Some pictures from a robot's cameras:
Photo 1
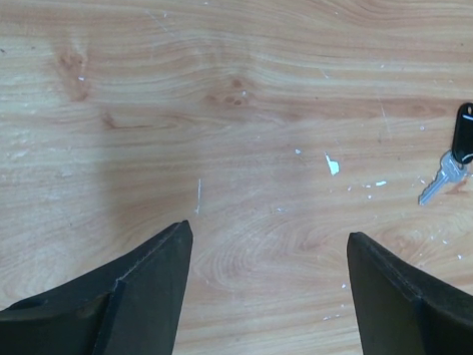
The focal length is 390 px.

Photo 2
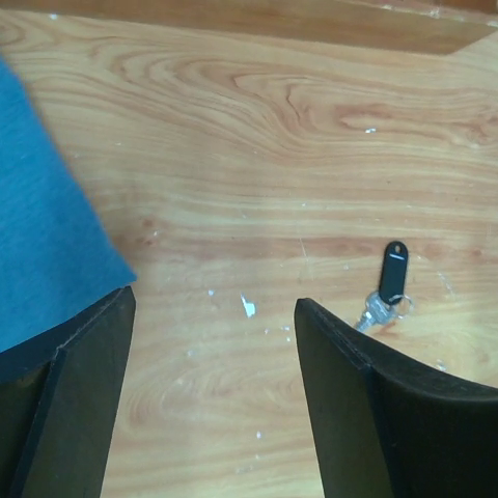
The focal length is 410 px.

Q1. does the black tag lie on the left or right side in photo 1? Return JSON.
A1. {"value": "right"}

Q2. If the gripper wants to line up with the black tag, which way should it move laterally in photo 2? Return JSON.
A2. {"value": "right"}

